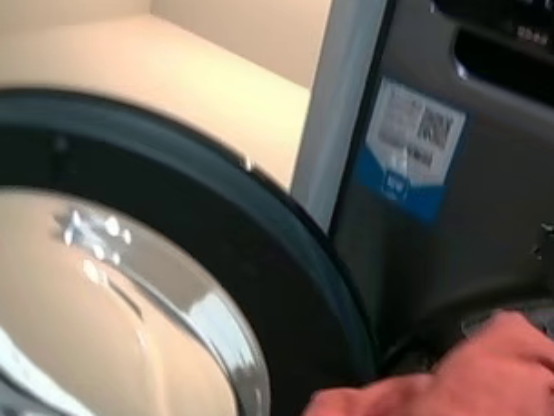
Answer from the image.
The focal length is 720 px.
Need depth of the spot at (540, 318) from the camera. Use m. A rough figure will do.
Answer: The spot at (540, 318) sits about 0.42m away.
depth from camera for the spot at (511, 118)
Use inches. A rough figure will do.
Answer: About 16in.
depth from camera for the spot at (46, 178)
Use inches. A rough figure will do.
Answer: Maybe 16in.
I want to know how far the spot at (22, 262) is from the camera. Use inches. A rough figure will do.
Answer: The camera is 16in from the spot at (22, 262).
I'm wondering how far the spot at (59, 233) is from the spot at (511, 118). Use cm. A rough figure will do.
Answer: ~26cm
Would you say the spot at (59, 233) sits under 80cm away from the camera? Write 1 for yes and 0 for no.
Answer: 1
